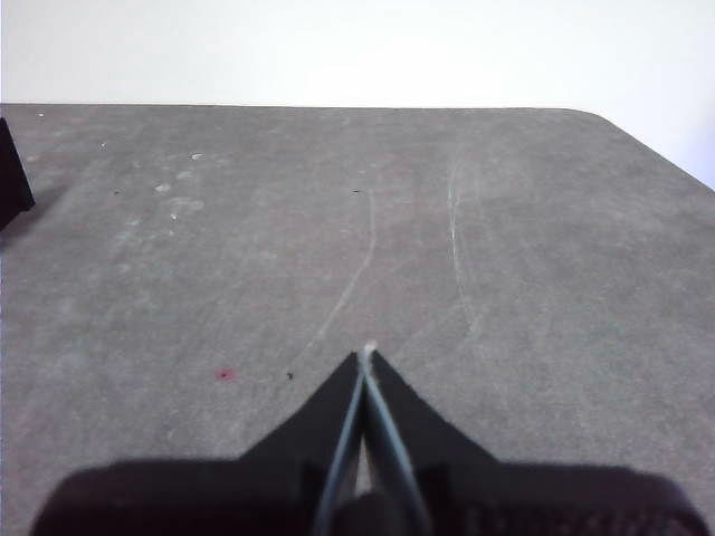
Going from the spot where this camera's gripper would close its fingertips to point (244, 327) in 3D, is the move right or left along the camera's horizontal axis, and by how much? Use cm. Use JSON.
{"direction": "left", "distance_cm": 7.9}

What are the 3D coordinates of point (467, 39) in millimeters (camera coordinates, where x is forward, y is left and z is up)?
(670, -134, 301)

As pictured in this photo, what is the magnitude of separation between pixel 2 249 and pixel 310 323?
9.90 inches

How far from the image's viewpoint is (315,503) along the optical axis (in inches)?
2.66

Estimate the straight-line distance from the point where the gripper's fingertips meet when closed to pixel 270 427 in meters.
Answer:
0.149

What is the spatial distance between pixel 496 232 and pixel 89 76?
58.6 centimetres

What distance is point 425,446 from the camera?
83 millimetres

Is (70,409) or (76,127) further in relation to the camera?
(76,127)

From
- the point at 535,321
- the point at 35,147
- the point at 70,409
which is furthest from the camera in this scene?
the point at 35,147

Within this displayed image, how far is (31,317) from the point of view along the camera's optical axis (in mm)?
323

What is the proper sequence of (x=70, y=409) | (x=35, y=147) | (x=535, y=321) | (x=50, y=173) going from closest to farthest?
1. (x=70, y=409)
2. (x=535, y=321)
3. (x=50, y=173)
4. (x=35, y=147)

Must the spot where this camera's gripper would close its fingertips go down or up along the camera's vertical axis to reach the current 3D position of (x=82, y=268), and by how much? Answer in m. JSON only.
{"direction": "up", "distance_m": 0.024}

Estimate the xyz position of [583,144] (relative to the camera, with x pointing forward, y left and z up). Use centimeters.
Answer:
(64.1, -27.5, 15.5)

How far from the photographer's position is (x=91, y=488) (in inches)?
2.09

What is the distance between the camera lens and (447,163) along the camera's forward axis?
0.569 metres

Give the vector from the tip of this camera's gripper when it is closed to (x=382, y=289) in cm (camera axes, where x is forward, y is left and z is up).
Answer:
(23.0, -1.2, 0.9)

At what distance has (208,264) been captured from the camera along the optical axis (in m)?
0.382

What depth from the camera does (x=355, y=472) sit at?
0.111 meters

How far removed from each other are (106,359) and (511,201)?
1.213 ft

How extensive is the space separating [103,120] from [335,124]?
296mm

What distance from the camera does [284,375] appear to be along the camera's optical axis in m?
0.291

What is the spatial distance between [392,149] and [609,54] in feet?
1.129

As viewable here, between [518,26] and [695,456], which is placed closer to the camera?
[695,456]

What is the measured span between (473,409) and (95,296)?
0.850 feet

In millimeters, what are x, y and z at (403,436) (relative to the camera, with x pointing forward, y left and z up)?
(86, -6, -29)

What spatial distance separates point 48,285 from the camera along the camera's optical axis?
35.2 cm

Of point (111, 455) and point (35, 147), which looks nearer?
point (111, 455)
